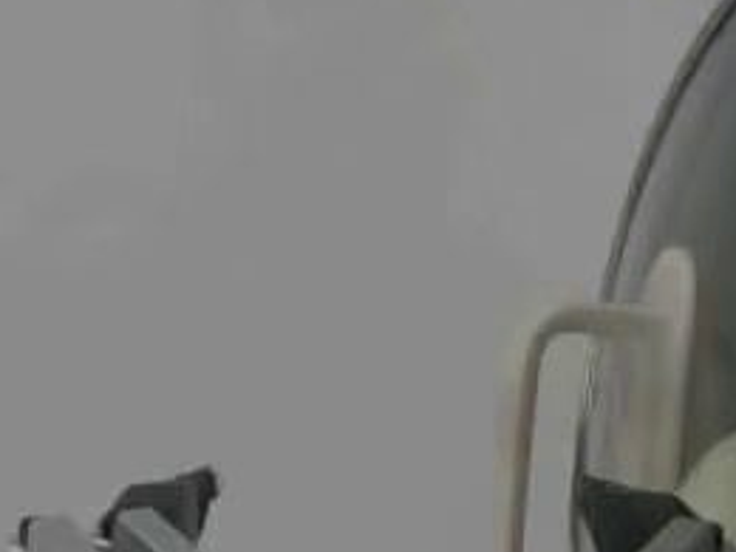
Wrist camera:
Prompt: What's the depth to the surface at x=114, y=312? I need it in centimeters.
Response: approx. 55.8 centimeters

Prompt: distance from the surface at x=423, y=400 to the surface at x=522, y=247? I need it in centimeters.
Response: approx. 10.8 centimeters

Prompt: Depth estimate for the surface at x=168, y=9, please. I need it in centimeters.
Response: approx. 57.4 centimeters

